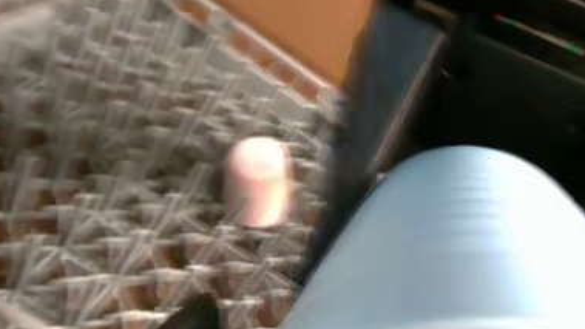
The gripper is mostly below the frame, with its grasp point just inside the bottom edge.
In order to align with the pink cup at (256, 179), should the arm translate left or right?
The lateral correction needed for the pink cup at (256, 179) is to the left.
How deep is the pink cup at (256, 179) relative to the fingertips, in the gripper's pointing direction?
The pink cup at (256, 179) lies ahead of the gripper tips, along the gripper axis, by 0.374 meters.
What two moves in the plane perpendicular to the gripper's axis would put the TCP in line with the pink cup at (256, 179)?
The in-plane displacement from the gripper axis to the pink cup at (256, 179) amounts to 0.101 meters to the left and 0.188 meters down.
